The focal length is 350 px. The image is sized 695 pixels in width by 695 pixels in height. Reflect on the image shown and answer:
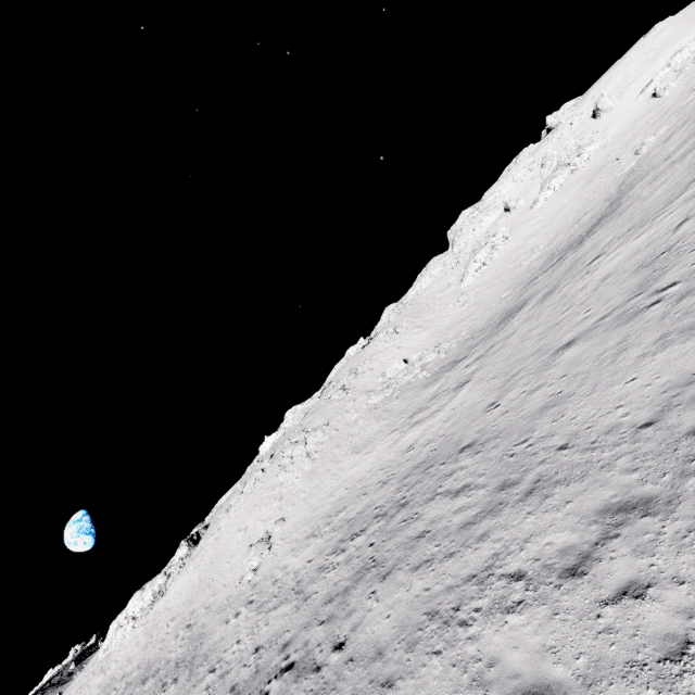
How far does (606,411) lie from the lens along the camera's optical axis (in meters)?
10.4

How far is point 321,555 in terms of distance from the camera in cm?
1905

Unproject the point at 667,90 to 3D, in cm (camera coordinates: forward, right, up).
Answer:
(4175, 3842, 3086)

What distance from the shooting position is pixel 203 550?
128 feet

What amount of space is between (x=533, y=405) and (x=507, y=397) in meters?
2.36

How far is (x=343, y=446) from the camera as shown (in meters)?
31.9

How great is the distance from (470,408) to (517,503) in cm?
898

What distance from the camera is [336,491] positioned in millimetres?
26406

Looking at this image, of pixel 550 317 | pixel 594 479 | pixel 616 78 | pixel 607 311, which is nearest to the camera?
pixel 594 479

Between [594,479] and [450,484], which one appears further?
[450,484]

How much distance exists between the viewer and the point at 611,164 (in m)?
41.0

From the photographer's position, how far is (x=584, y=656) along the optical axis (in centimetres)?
580

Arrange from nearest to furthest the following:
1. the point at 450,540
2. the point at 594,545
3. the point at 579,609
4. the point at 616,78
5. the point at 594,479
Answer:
the point at 579,609 → the point at 594,545 → the point at 594,479 → the point at 450,540 → the point at 616,78

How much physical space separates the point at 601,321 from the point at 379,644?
14.9 metres

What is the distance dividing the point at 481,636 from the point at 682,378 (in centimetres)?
835

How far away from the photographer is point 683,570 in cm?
579

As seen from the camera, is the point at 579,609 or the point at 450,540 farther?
the point at 450,540

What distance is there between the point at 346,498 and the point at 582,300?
18.8m

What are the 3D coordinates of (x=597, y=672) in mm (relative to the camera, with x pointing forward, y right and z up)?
(5488, 3953, -5137)

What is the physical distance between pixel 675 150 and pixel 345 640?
40575 mm

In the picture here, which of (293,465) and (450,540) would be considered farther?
(293,465)

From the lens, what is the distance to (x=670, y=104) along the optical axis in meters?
39.5

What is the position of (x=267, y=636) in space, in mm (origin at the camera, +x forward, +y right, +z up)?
(16250, -3732, -13533)
